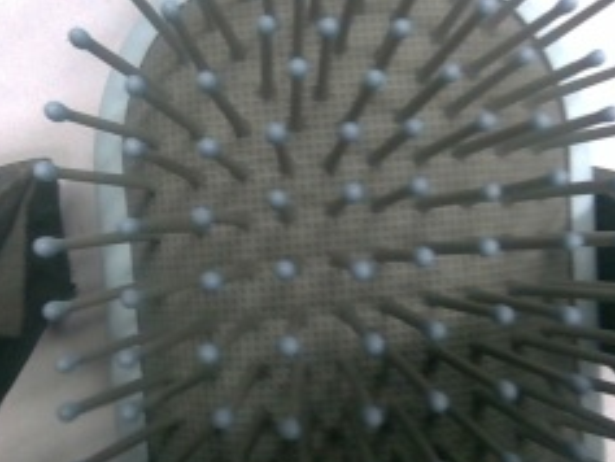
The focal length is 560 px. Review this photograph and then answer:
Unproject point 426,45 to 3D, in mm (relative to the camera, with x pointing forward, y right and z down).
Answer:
(82, 17, -27)

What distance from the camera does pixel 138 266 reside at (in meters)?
0.079

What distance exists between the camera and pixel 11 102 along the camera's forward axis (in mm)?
92

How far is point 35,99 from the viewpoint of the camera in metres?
0.092

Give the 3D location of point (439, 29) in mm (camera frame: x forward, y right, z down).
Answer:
(81, 19, -29)

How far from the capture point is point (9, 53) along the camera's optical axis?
0.301 feet

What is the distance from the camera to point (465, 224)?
0.082 meters

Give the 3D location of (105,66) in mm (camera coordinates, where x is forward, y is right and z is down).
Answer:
(93, -34, -28)

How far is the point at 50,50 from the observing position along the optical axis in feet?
0.303

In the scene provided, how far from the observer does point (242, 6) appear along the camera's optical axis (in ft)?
0.262

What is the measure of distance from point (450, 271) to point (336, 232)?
0.018 metres

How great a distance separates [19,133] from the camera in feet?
0.303

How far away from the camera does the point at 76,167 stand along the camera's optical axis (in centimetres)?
9.2
